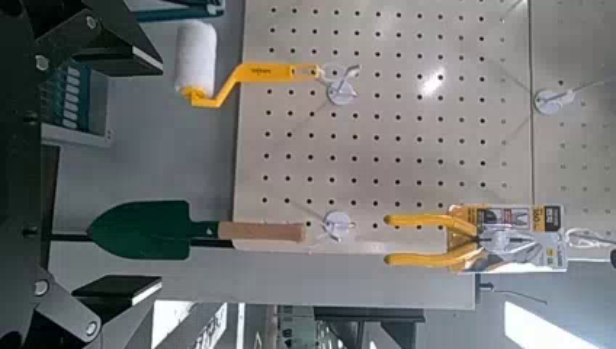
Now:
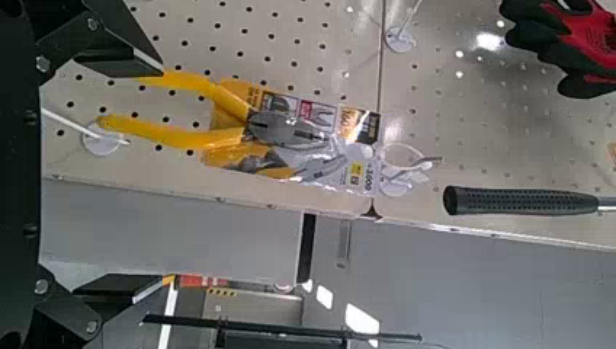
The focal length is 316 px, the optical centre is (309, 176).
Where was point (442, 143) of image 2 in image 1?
[589, 191]
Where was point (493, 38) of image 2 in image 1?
out of view
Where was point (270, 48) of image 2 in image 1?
[441, 130]
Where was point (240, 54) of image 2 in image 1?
[417, 137]
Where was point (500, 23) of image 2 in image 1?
out of view
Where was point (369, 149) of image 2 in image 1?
[556, 235]
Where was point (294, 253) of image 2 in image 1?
[471, 286]
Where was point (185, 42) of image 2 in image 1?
[375, 135]
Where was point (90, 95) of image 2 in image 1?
[320, 190]
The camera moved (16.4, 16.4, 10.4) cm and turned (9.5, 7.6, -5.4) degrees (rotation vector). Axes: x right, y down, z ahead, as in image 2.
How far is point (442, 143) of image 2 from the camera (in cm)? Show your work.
In image 1: (589, 191)
Lens distortion: small
Corrected for the turn = (589, 191) rotated by (-9.5, -7.6, 5.4) degrees = (523, 263)
Disparity in y = 263 − 143 = 120 px
Pixels from centre = 263 − 176 = 87 px
Depth = (focal length × move down − pixels from centre × move ahead) / disparity = (316 × 16.4 − 87 × 10.4) / 120 = (5182.4 − 904.8) / 120 = 4277.6 / 120 = 35.6 cm
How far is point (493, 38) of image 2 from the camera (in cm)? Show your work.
In image 1: out of view, so can't triangulate
Estimated depth ≈ 39.6 cm
